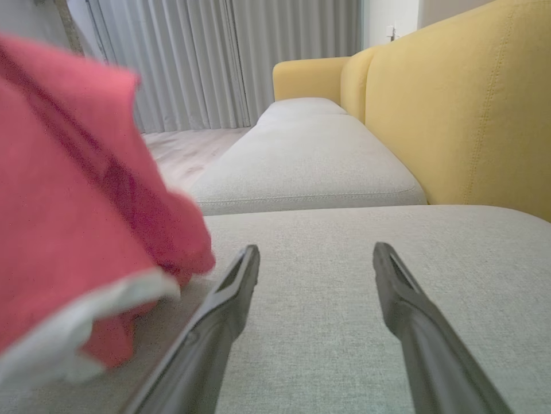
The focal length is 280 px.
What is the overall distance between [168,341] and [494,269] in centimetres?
30.0

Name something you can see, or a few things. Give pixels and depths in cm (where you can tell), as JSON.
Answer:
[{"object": "yellow backrest", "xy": [495, 103], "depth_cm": 44.2}, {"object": "garment", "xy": [59, 218]}]

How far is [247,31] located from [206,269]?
12.003 ft

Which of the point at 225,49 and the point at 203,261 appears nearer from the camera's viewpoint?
the point at 203,261

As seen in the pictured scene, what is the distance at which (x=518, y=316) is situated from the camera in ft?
0.64

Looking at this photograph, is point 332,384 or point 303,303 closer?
point 332,384

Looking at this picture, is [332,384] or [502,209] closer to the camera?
[332,384]

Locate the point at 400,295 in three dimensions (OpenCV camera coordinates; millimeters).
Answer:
(35, 25, 74)

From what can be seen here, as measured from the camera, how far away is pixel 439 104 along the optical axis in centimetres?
58.6

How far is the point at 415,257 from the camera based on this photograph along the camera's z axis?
0.28m

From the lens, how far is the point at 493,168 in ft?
1.56

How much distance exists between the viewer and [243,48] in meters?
3.39

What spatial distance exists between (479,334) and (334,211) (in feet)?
0.85

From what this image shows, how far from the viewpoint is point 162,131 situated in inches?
152.79

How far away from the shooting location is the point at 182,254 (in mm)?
225

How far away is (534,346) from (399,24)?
2.18 m

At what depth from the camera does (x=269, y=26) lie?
10.709 ft

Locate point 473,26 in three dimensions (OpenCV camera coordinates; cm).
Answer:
(36.3, -33.5, 49.2)
